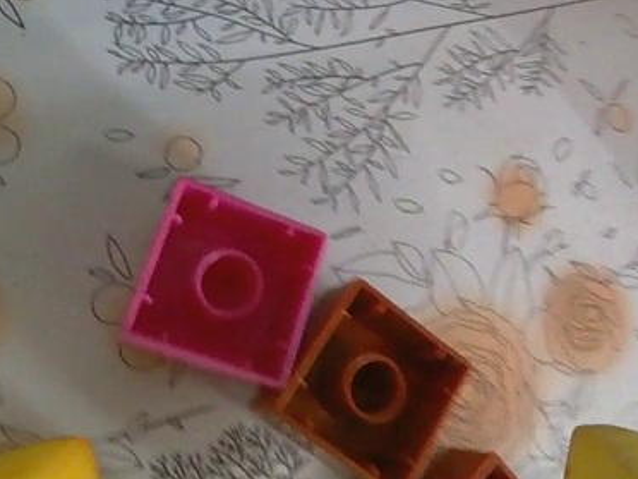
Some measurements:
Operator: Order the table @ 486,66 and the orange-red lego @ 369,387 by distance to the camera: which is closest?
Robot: The orange-red lego
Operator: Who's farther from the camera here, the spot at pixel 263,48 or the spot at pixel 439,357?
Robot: The spot at pixel 263,48
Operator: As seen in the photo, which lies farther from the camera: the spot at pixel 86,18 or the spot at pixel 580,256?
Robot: The spot at pixel 580,256
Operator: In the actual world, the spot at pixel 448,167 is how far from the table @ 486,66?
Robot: ~3.5 centimetres
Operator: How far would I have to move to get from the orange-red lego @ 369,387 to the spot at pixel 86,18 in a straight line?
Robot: ~10.4 centimetres
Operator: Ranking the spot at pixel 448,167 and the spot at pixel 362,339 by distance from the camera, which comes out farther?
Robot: The spot at pixel 448,167
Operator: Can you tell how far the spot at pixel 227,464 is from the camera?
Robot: ~14.2 centimetres
